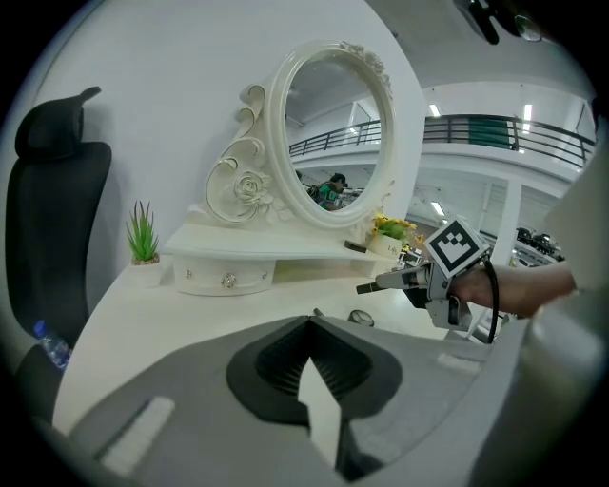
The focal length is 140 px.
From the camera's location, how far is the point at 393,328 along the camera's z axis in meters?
0.253

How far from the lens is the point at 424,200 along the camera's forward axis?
3454 millimetres

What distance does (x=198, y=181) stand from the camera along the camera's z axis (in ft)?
0.870

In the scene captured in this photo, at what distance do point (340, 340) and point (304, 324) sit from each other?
3.1 centimetres

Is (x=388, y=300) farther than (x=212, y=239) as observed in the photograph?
Yes

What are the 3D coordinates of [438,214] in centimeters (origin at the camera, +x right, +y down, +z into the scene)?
(422.3, -94.3, 354.6)

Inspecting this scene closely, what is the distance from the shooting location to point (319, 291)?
0.330 m

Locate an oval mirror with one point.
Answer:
[327,132]

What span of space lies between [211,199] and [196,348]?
282 millimetres

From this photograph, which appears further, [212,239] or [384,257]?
[384,257]

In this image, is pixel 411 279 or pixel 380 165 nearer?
pixel 411 279

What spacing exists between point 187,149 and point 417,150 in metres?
1.111

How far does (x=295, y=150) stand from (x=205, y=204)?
246.37 inches

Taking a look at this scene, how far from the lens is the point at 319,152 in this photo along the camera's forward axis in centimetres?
440.2

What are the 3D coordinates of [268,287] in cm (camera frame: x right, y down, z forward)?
(-7.4, 8.8, 27.6)

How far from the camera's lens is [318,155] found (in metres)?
4.401

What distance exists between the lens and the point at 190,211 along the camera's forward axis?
241 mm

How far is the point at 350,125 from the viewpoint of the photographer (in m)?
3.589
